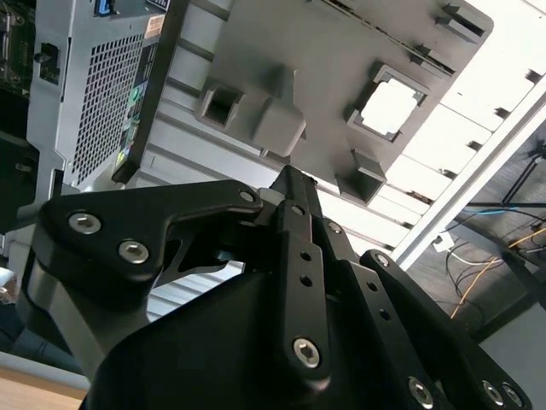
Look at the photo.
(1) Find the distance between point <375, 358> and the camera.
1: 3.6 cm 2: 7.2 cm
Solution: 2
(2) How far is point <37, 204> from where the picture was taken?
1: 35.2 cm 2: 23.9 cm
Solution: 2
(3) Between point <55, 148> and point <383, 361>, which is at greater depth?
1: point <383, 361> 2: point <55, 148>
Solution: 2
(4) Roughly how far is point <394, 31> from point <375, 358> in the actual scene?
1: 11.0 cm 2: 52.4 cm 3: 18.5 cm 4: 31.1 cm
Solution: 4
(5) Distance of point <233, 217> from the lens?
1: 10.6 cm 2: 5.6 cm 3: 1.6 cm 4: 3.0 cm
Solution: 1
(6) Which one's further back, point <245, 377> or point <394, 31>?
1: point <245, 377> 2: point <394, 31>
Solution: 2
(7) How far apart are point <37, 204> and point <383, 361> in real space, point to point?
1: 25.7 cm 2: 15.7 cm
Solution: 1
